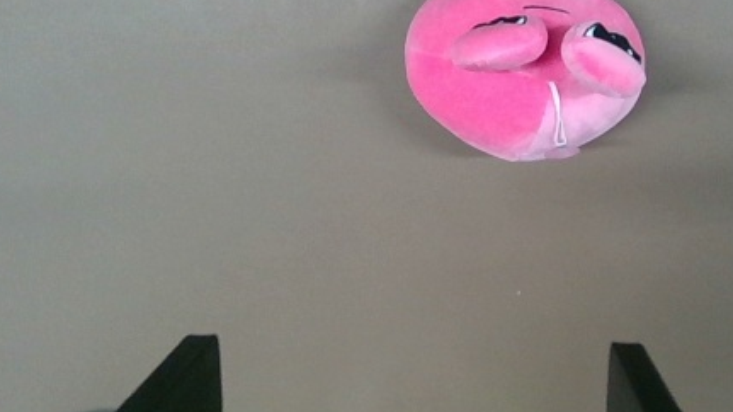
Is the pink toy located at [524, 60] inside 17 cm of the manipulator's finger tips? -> No
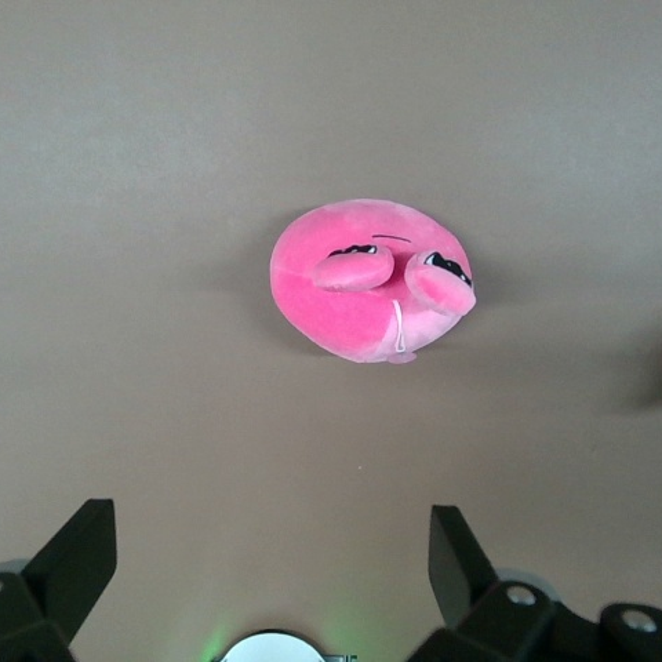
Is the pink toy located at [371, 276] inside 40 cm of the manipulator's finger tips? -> Yes
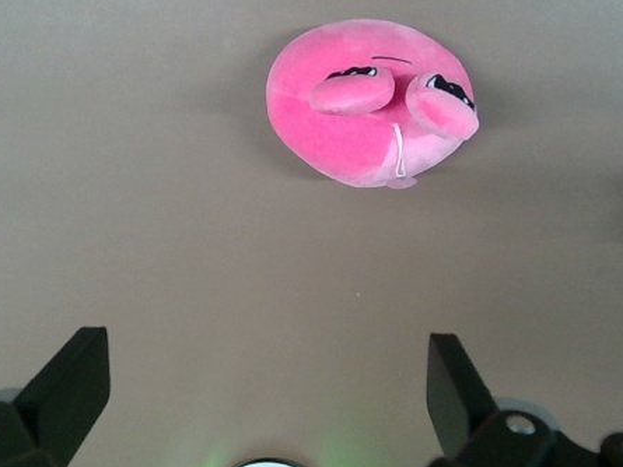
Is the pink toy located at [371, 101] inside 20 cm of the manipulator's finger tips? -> No
